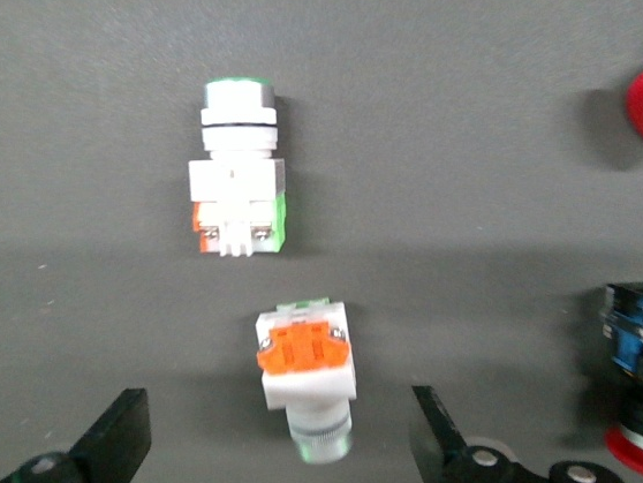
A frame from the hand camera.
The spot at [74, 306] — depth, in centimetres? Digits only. 20.2
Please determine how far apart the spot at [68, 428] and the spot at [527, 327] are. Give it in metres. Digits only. 0.223
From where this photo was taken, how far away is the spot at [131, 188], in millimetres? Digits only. 191
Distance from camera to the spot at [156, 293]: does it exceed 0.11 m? yes
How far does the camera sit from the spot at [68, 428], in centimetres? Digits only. 21.4
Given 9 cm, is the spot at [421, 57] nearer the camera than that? no
